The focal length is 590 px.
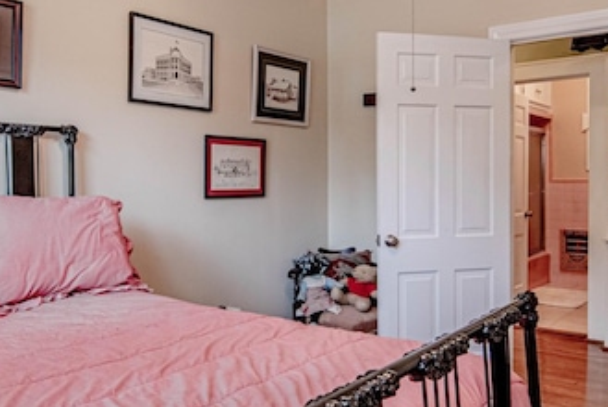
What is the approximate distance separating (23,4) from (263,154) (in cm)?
163

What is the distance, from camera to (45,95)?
2.62m

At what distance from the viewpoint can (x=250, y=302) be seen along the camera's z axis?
364 centimetres

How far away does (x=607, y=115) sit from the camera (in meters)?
4.71

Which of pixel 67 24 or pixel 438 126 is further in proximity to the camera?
pixel 438 126

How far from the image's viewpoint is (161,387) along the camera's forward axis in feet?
4.16

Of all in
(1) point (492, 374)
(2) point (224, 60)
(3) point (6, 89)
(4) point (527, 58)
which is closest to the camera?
(1) point (492, 374)

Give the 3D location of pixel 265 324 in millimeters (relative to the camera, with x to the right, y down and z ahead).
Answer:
(-122, 381, 1834)

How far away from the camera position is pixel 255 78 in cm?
368

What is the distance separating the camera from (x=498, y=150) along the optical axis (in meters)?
3.46

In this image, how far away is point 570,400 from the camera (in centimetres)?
336

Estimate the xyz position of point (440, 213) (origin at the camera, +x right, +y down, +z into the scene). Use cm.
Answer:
(79, 6, 339)

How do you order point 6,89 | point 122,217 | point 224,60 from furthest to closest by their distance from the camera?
point 224,60 > point 122,217 > point 6,89

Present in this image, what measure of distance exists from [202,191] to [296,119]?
98 centimetres

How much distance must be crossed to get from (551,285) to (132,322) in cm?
661

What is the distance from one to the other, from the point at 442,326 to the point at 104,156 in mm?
2058

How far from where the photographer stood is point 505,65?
11.4ft

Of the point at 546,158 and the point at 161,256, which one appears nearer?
the point at 161,256

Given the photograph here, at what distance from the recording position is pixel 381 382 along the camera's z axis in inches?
37.1

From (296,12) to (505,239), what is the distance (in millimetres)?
2030

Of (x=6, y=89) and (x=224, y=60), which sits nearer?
(x=6, y=89)

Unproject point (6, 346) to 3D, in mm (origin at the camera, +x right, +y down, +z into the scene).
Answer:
(-794, 383, 1548)

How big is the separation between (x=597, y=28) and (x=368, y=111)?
4.89ft
